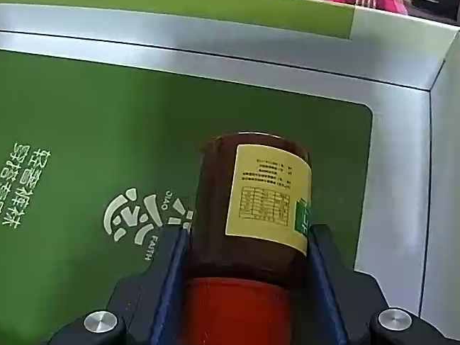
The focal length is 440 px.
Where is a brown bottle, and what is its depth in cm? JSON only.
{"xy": [248, 214], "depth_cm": 10.1}
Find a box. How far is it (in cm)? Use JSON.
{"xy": [446, 149], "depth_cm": 12.6}
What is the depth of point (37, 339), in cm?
11.3
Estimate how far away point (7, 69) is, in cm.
17.2
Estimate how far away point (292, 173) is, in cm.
10.9
